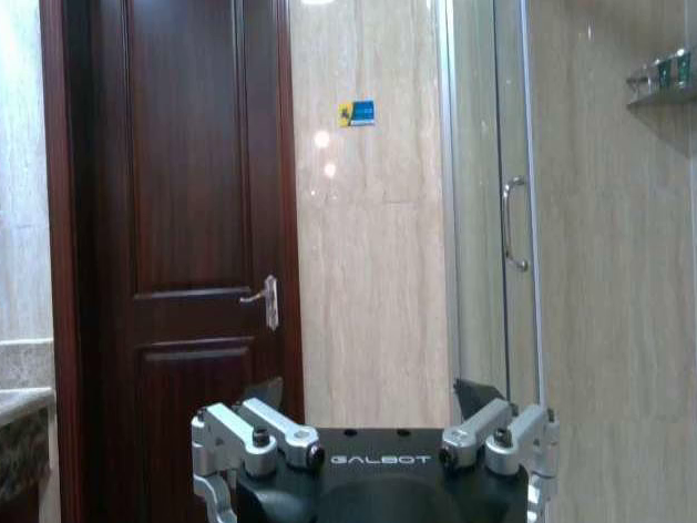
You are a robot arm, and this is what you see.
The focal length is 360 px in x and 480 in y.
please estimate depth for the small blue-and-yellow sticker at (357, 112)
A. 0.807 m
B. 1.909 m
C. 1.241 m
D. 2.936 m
C

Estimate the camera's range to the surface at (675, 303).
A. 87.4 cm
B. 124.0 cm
B

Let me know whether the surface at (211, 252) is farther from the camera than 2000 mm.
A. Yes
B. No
B

